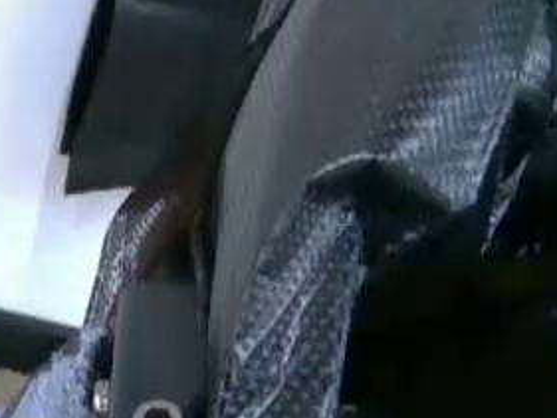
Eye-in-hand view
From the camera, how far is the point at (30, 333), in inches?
Approximately 21.7in
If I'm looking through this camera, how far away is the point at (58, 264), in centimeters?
Approximately 52.6cm
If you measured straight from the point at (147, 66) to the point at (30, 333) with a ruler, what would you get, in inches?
Approximately 9.9in
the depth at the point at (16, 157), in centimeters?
Approximately 46.0cm
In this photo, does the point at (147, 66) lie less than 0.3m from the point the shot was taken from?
No
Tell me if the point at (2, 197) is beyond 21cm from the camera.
Yes
